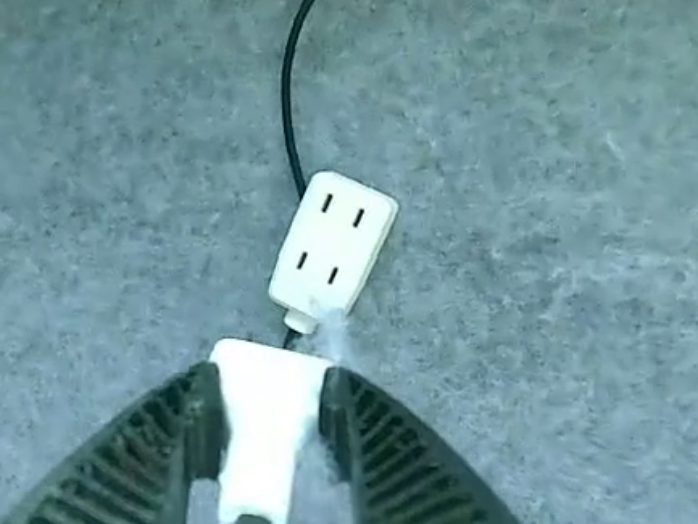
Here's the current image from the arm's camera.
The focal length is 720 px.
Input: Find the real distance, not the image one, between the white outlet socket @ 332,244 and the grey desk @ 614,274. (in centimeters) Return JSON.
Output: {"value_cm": 9.3}
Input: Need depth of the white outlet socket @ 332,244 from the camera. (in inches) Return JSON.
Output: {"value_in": 9.8}
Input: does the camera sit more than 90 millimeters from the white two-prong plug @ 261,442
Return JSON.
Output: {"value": true}
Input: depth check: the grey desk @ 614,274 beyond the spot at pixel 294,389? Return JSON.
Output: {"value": true}
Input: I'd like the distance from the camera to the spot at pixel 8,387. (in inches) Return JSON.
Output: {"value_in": 12.0}
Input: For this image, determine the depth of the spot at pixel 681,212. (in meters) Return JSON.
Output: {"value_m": 0.240}
